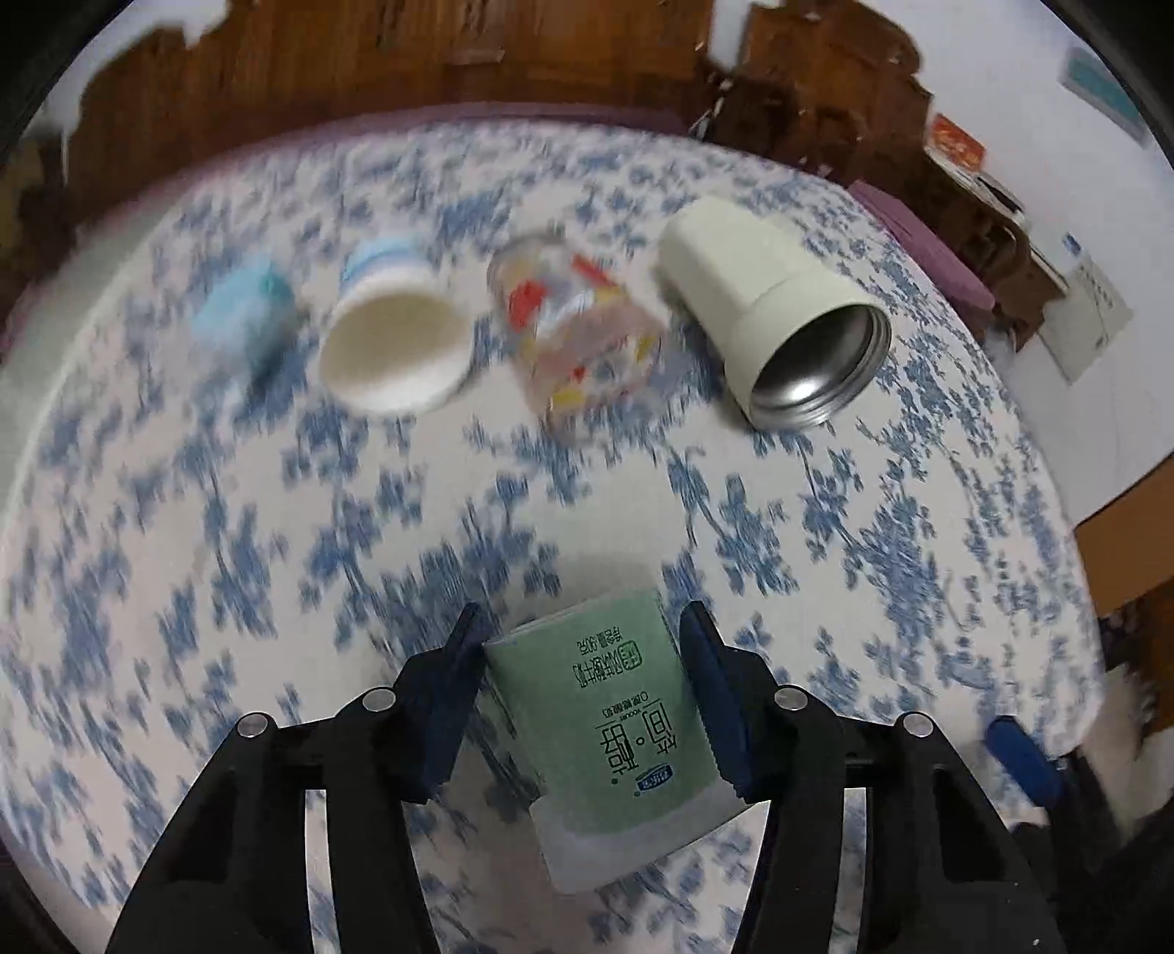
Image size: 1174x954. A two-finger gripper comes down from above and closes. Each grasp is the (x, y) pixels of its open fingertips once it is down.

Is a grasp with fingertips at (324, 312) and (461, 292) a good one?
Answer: Yes

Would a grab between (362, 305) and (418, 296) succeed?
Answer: No

